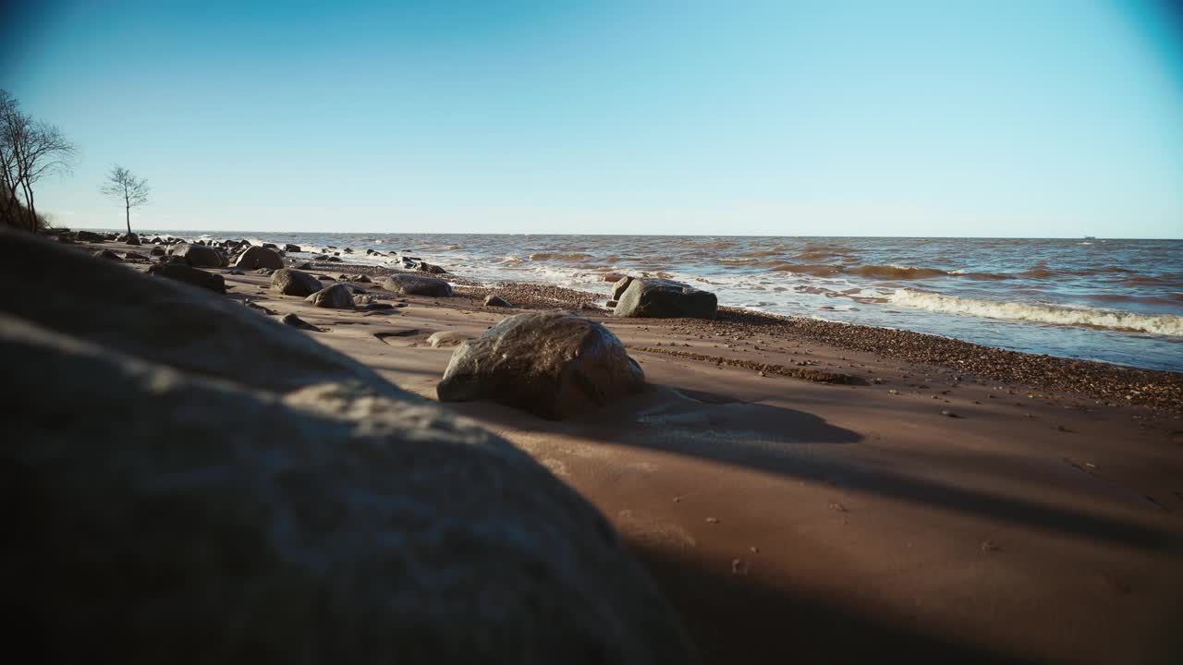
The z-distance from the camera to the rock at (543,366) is two hundred eighty centimetres.
